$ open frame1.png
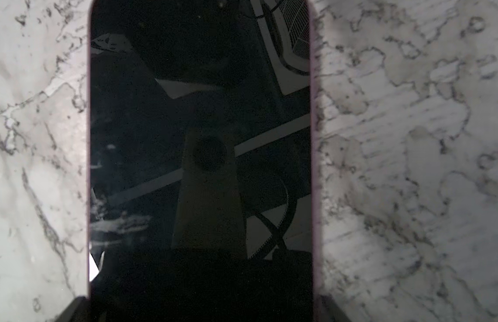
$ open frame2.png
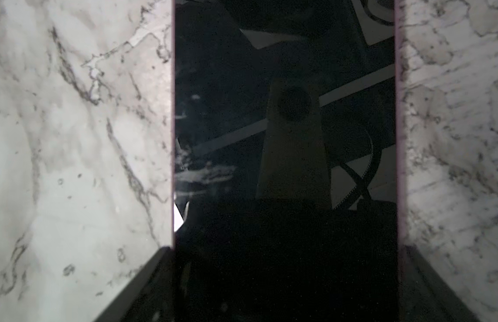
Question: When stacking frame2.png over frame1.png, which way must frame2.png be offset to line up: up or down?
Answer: down

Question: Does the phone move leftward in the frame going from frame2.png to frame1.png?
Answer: yes

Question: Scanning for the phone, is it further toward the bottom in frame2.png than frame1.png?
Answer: no

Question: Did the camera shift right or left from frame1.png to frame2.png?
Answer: left

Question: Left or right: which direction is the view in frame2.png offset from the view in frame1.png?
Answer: left

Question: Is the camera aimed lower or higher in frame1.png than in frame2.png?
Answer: higher

